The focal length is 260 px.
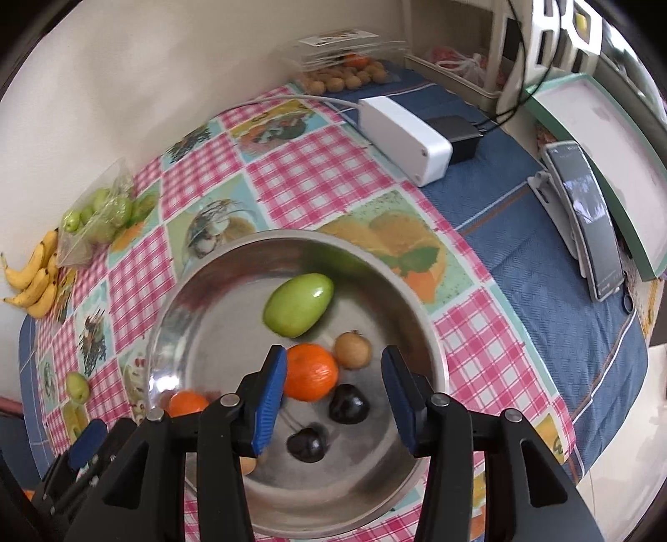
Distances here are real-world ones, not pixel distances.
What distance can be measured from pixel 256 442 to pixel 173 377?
0.172 meters

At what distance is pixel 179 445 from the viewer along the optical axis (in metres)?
0.060

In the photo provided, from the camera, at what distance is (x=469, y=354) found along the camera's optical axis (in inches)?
6.59

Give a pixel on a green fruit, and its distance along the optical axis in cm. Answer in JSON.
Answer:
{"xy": [298, 304], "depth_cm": 17.0}

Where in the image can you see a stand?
(558, 214)

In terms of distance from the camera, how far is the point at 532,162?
0.219m

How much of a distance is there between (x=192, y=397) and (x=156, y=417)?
0.123m

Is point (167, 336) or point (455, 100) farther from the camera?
point (455, 100)

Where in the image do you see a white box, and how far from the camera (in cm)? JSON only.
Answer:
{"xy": [404, 138], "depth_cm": 20.1}

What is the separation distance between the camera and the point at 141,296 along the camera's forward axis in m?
0.234

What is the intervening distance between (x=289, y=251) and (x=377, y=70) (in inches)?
13.49

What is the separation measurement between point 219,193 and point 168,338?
0.170 m

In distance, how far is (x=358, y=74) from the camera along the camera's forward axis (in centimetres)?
29.4

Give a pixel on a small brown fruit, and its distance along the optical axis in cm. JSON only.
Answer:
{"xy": [353, 349], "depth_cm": 16.3}

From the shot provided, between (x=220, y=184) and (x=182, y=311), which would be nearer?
(x=182, y=311)

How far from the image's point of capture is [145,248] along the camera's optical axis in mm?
256

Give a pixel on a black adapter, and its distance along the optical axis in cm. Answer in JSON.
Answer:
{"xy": [458, 133], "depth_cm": 19.9}

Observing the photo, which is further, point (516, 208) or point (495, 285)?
point (516, 208)

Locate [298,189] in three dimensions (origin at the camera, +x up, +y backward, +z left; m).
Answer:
(0.098, -0.244, 0.034)

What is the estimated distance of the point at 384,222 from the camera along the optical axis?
0.216 metres

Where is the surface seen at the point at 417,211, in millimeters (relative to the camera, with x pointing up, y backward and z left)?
(68, -216, -77)

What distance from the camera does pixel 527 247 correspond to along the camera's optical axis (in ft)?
0.614
